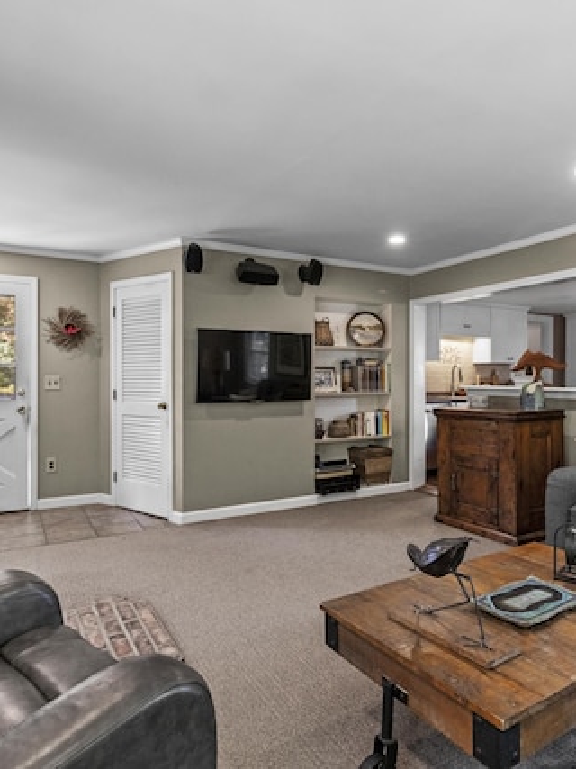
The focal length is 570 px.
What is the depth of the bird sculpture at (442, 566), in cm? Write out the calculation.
Edges: (460, 536), (480, 648)
Physical size: about 31.9 cm
Size in pixels = sqrt((480 - 460)^2 + (648 - 536)^2) = 114 px
Distance from the camera = focal length * physical size / size in pixels = 570 * 31.9 / 114 = 159.5 cm
